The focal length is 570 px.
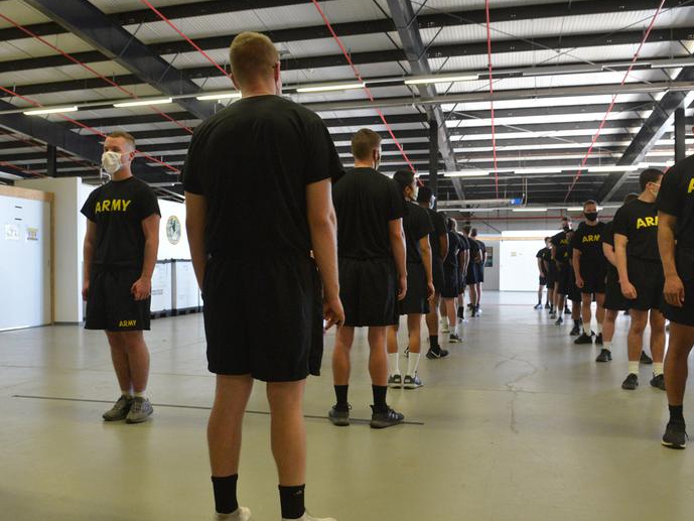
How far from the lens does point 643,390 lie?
431cm

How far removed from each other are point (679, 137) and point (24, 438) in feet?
45.3

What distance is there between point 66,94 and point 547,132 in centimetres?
1195

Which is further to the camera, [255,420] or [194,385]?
[194,385]

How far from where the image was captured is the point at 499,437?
3.03 m

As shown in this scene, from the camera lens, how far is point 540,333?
8.52 metres

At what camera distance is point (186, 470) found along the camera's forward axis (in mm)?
2453

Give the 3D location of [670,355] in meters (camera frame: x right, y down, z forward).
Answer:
(1.64, 0.48, 3.02)

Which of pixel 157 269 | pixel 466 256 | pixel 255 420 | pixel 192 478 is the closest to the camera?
pixel 192 478

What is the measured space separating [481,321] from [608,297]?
530 centimetres

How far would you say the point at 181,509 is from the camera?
6.72 feet

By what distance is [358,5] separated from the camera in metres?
9.15

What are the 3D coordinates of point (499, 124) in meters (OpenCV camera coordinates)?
(3.86, -3.47, 14.97)

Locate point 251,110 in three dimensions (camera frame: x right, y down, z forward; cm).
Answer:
(-29, -45, 172)

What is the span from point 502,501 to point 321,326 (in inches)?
40.2

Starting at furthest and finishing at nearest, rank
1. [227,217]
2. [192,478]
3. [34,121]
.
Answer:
[34,121] → [192,478] → [227,217]

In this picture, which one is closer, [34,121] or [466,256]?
[466,256]

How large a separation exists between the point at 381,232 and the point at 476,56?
8.83m

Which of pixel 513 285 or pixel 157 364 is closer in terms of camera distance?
pixel 157 364

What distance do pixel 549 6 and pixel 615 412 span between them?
25.0 ft

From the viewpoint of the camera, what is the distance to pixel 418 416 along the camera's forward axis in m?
3.48

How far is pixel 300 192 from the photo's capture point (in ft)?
5.69

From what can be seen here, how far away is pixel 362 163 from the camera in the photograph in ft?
11.0
